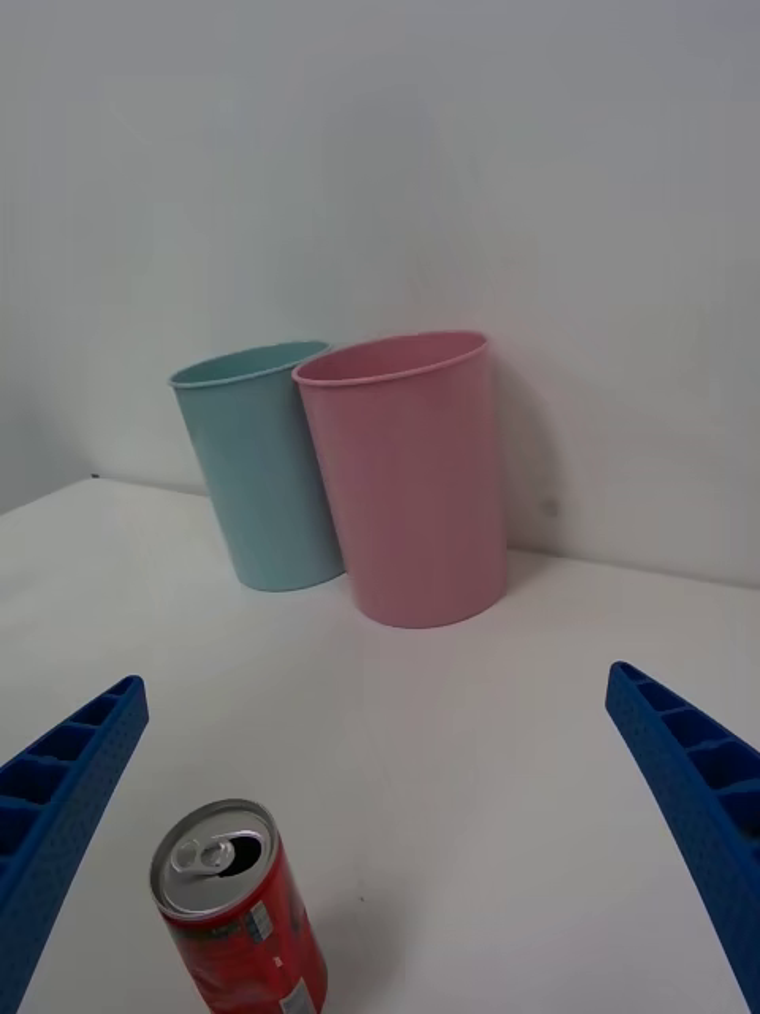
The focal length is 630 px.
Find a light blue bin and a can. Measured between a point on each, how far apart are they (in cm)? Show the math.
Light blue bin: pixel (249, 431), depth ~ 55.8 cm
Can: pixel (228, 889), depth ~ 23.5 cm
Gap in the image plane ~ 22.3 cm
Depth gap = 55.8 - 23.5 = 32.3 cm
Distance = sqrt(gap in the image plane**2 + depth gap**2) = sqrt(22.3**2 + 32.3**2) = 39.3 cm
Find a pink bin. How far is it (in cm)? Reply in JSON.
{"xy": [407, 455], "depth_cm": 46.8}
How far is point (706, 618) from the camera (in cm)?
48.1
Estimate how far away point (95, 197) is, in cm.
79.6
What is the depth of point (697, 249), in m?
0.433
